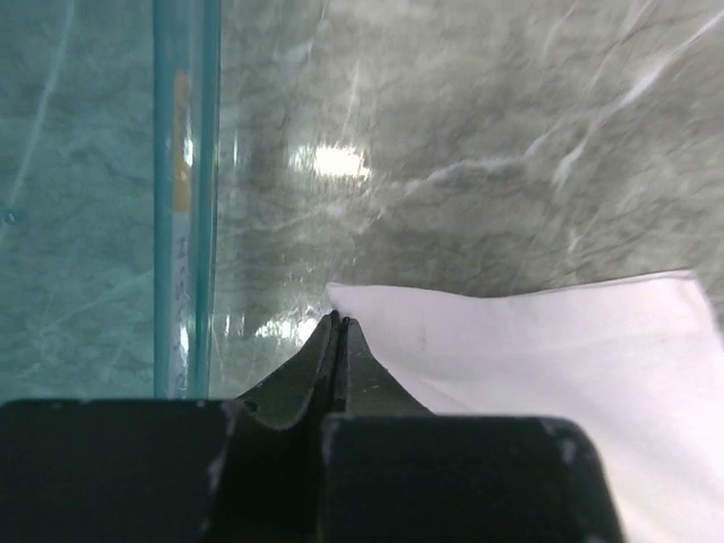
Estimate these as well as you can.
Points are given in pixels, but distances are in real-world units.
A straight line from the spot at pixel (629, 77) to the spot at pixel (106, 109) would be 22.1 centimetres long.
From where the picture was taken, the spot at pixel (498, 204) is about 19.3 centimetres away.
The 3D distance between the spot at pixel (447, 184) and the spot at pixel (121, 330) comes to 17.3 centimetres.
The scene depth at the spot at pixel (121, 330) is 22.0 centimetres.
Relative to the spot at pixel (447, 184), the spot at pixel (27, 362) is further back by 3.6 centimetres.
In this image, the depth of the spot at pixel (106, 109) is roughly 19.3 centimetres.
